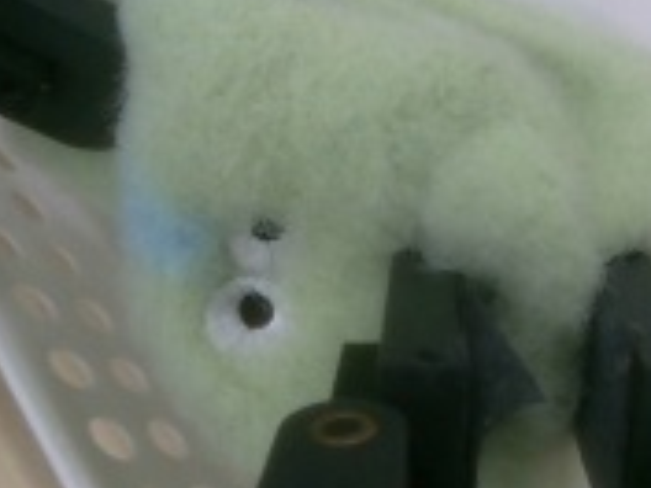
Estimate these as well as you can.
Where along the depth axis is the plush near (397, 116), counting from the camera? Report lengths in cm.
It's about 8.7 cm away.
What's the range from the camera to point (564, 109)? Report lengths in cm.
Depth: 8.9 cm.
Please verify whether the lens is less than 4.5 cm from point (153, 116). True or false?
false
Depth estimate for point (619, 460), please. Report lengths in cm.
The camera is 7.1 cm from point (619, 460).
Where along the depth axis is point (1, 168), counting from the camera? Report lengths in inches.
7.3 in from the camera.
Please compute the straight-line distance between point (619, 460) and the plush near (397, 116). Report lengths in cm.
roughly 4.2 cm
